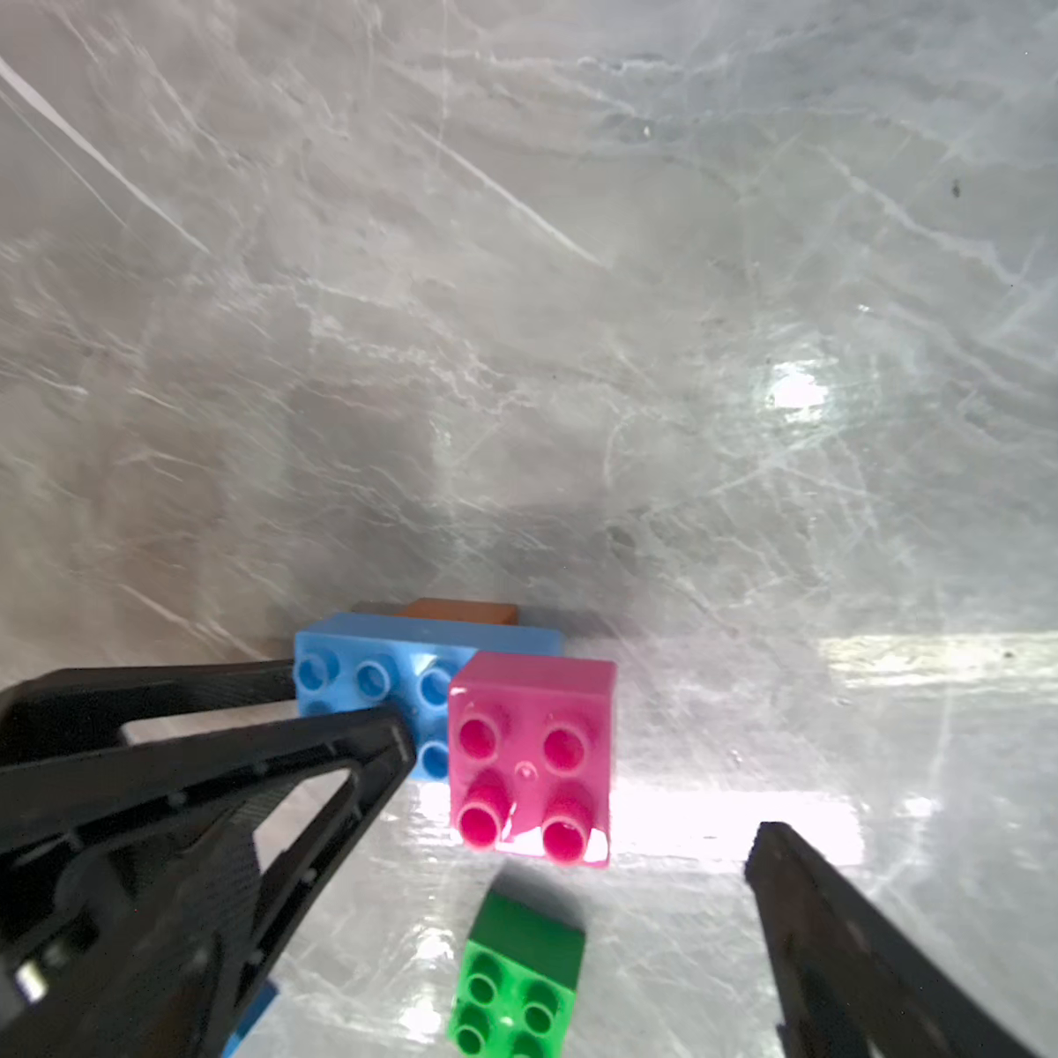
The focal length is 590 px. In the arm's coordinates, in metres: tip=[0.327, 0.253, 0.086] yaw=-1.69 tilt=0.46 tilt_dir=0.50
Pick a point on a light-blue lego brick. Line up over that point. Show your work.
Light-blue lego brick: pixel (371, 659)
Where the gripper would land: (531, 797)
Offset right in the picture: about -0.043 m
Offset up in the picture: about 0.016 m
Picture right, in the arm's axes = (cos(yaw), sin(yaw)) = (cos(-1.69), sin(-1.69)) = (-0.119, -0.993)
Picture up, in the arm's axes = (-sin(yaw), cos(yaw)) = (0.993, -0.119)
Move = offset right * picture right + offset up * picture up = -0.043 * (-0.119, -0.993) + 0.016 * (0.993, -0.119) = (0.021, 0.041) m
New position = tip + move = (0.327, 0.253) + (0.021, 0.041) = (0.348, 0.294) m
Distance to move = sqrt(0.021^2 + 0.041^2) = 0.046 m
Already lined up (within 0.02 m)? 0.046 >= 0.02, so no
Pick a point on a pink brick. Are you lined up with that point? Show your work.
Pink brick: pixel (530, 707)
Where the gripper would land: (531, 797)
Offset right in the picture: about -0.001 m
Offset up in the picture: about 0.016 m
Picture right, in the arm's axes = (cos(yaw), sin(yaw)) = (cos(-1.69), sin(-1.69)) = (-0.119, -0.993)
Picture up, in the arm's axes = (-sin(yaw), cos(yaw)) = (0.993, -0.119)
Move = offset right * picture right + offset up * picture up = -0.001 * (-0.119, -0.993) + 0.016 * (0.993, -0.119) = (0.016, -0.001) m
New position = tip + move = (0.327, 0.253) + (0.016, -0.001) = (0.343, 0.252) m
Distance to move = sqrt(0.016^2 + (-0.001)^2) = 0.016 m
Lined up (within 0.02 m)? 0.016 < 0.02, so yes
